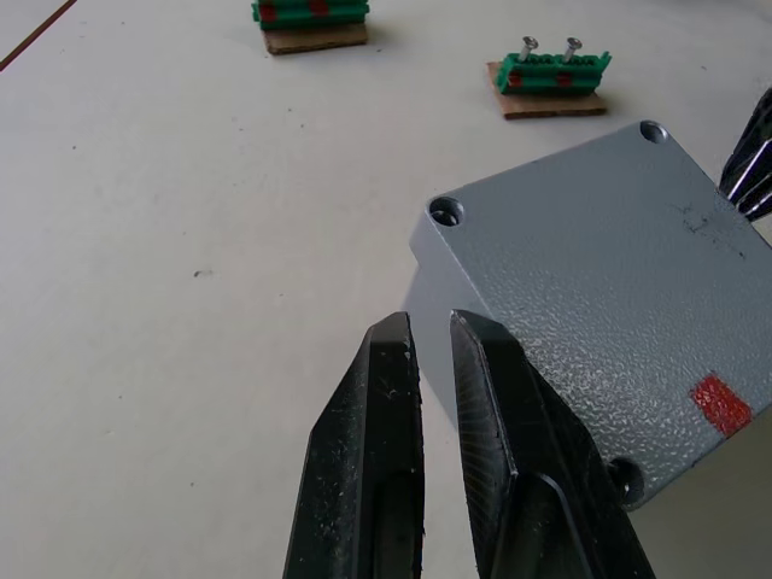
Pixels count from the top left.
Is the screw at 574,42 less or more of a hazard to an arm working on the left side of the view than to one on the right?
less

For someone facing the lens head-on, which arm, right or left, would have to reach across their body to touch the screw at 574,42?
right

